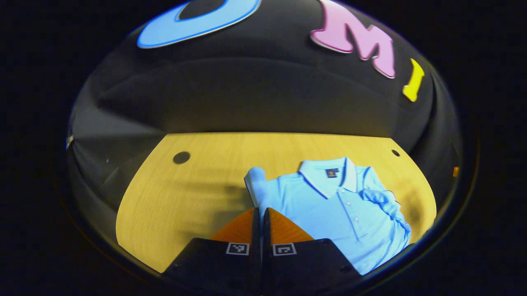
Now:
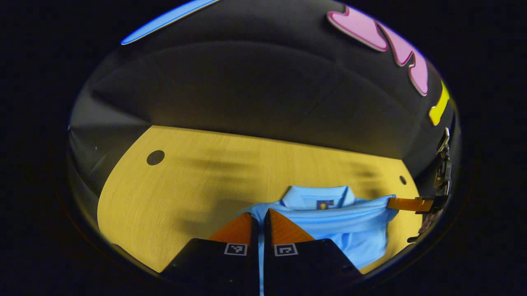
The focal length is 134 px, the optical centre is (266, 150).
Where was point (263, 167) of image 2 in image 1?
[277, 154]
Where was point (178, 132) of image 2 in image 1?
[195, 137]
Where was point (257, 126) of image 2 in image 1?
[266, 123]
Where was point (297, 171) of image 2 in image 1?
[304, 154]
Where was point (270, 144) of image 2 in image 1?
[277, 137]
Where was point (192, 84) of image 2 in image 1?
[214, 92]
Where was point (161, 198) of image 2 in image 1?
[194, 191]
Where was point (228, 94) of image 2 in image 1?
[244, 99]
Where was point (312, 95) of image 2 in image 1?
[305, 93]
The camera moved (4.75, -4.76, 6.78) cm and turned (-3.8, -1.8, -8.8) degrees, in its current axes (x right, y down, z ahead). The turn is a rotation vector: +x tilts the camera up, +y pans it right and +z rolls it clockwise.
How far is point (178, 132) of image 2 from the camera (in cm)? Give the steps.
Same point in image 1: (195, 137)
Lens distortion: too large to triangulate
Depth by eye ≈ 32.3 cm
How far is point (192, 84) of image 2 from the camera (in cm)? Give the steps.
Same point in image 1: (214, 92)
Lens distortion: too large to triangulate
Depth by eye ≈ 18.0 cm
